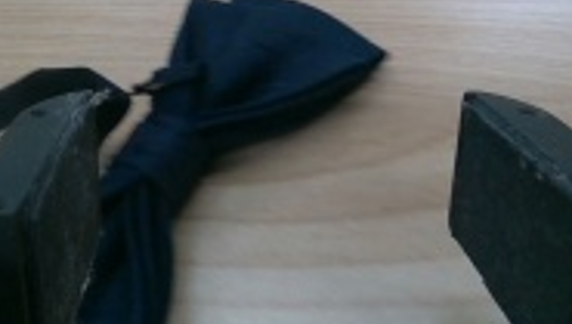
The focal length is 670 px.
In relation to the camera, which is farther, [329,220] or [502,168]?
[329,220]

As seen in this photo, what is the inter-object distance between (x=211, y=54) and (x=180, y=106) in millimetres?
18

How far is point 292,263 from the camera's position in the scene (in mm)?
142

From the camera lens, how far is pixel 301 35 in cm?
16.3

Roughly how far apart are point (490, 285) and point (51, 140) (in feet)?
0.20

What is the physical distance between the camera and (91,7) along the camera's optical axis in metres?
0.20

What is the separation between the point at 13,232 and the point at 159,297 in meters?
0.07

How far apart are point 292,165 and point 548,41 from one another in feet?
0.23

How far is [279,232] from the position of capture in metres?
0.15

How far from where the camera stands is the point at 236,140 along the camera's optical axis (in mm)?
157

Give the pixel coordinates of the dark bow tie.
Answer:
[221,87]

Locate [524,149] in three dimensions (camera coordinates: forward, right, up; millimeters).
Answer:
(86, 29, 2)

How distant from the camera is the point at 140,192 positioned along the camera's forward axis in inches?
5.17

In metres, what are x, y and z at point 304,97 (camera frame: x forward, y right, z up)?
(0.157, 0.004, 0.015)

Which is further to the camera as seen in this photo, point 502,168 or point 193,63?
point 193,63

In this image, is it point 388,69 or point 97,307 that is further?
point 388,69

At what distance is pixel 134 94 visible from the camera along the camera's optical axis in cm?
16.4

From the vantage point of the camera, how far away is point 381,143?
0.15m
